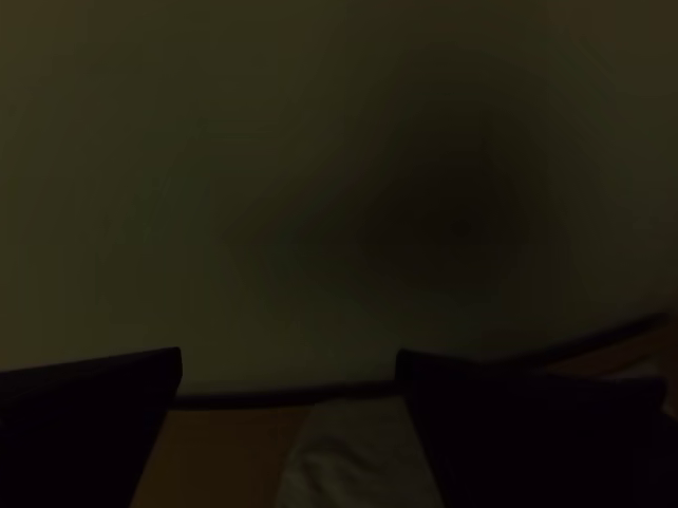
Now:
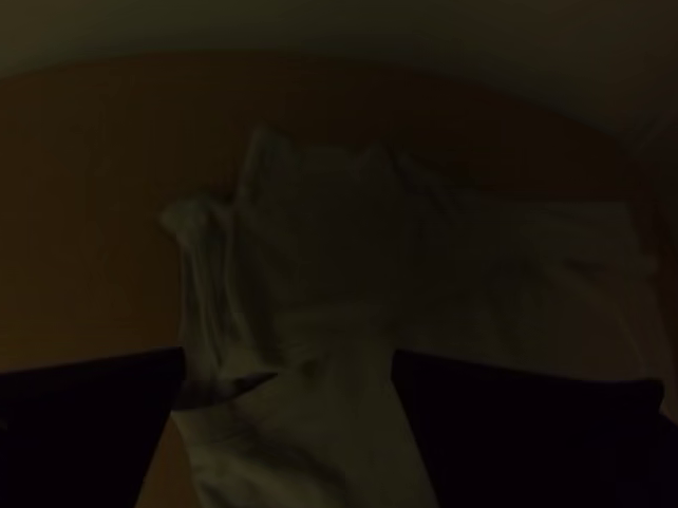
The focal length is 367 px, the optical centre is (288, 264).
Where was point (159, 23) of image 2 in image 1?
[200, 365]
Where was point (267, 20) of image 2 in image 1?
[332, 357]
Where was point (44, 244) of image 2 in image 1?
out of view
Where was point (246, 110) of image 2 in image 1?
[313, 504]
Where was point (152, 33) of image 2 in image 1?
[193, 372]
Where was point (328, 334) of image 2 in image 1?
out of view
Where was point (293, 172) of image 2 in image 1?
out of view
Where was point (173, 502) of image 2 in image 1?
out of view
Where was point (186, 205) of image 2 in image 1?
out of view
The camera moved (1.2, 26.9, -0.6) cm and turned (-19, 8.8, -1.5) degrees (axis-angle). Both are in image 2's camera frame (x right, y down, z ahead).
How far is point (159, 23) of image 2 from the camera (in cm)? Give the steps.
Match in image 1: (200, 365)
Lens distortion: too large to triangulate
Depth by eye ≈ 34.7 cm
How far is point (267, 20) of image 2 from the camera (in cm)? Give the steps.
Match in image 1: (332, 357)
Lens distortion: too large to triangulate
Depth by eye ≈ 37.3 cm
